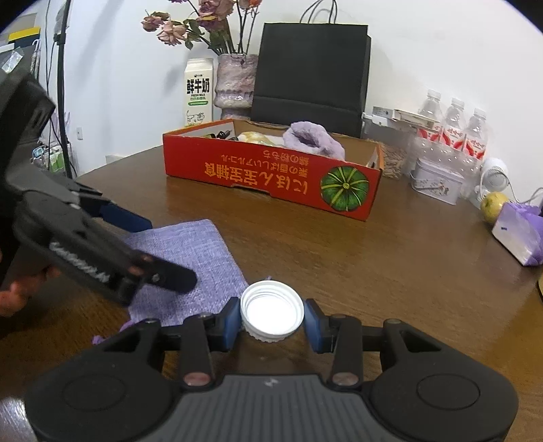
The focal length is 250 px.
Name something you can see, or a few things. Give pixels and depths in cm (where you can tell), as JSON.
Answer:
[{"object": "black paper bag", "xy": [312, 68], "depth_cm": 44.2}, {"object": "purple packet", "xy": [519, 235]}, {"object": "milk carton", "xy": [199, 92], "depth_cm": 53.6}, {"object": "flower vase", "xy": [234, 82], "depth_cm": 51.8}, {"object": "white bottle cap", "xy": [272, 311], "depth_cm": 14.2}, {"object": "yellow fruit", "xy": [492, 206]}]

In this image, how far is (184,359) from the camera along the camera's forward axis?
0.065m

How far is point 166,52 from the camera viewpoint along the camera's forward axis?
2.185 feet

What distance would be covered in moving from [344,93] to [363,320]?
0.458m

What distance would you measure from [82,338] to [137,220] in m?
0.127

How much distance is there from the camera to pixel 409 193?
0.426 meters

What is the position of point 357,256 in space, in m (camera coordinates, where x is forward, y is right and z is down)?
(0.245, 0.086, 0.011)

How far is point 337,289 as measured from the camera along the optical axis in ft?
0.670

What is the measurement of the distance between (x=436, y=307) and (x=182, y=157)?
38.5cm

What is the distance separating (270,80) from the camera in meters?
0.496

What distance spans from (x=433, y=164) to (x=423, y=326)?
0.394 meters

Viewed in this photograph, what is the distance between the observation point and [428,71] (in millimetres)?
403

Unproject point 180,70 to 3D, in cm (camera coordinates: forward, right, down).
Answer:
(68.7, -32.2, -61.3)

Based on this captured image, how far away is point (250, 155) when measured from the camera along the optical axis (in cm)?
31.4

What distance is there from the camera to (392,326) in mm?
83

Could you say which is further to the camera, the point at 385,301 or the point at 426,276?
the point at 426,276

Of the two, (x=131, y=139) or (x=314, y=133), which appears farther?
(x=131, y=139)

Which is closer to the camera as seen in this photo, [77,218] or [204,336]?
[204,336]
